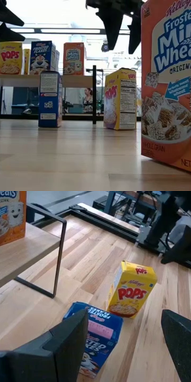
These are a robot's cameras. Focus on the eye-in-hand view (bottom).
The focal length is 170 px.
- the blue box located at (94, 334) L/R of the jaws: Left.
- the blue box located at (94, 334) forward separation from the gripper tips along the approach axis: 8.1 cm.
